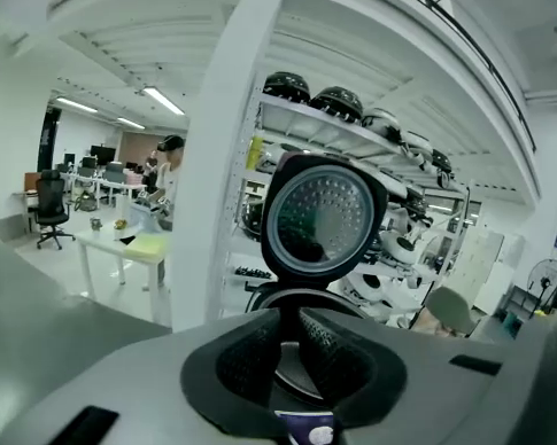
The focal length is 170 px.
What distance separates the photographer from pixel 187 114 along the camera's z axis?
3.976m

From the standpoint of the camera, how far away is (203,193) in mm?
803

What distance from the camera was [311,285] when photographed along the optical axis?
15.29 inches

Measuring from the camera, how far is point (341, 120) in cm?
88.0

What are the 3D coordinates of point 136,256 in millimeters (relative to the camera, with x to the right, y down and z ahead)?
(-1011, 233, 1033)

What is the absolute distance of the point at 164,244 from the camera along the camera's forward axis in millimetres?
1253

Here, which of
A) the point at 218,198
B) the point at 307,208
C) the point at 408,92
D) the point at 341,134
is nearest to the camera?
the point at 307,208

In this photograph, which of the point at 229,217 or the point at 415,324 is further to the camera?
the point at 415,324

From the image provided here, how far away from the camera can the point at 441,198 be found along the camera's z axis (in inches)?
169.50

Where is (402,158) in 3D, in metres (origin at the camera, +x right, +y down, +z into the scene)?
(0.865, -0.456, 1.022)

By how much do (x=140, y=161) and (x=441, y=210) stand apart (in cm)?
986.0

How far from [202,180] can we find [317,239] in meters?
0.656

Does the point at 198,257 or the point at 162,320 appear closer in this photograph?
the point at 198,257

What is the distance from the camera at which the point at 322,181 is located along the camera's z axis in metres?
0.324

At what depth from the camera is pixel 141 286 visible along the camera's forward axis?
1662mm

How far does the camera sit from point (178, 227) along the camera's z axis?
829 mm

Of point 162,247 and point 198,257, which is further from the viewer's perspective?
point 162,247

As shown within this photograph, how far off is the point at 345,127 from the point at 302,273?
0.909 metres

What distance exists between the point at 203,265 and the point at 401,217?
50.69 inches

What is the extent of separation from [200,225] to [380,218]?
788mm

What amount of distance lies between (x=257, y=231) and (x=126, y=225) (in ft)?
3.905

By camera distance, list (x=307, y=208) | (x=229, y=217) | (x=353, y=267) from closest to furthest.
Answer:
(x=307, y=208) → (x=353, y=267) → (x=229, y=217)

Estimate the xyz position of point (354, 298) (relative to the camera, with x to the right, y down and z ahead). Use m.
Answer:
(0.666, 0.676, 1.376)
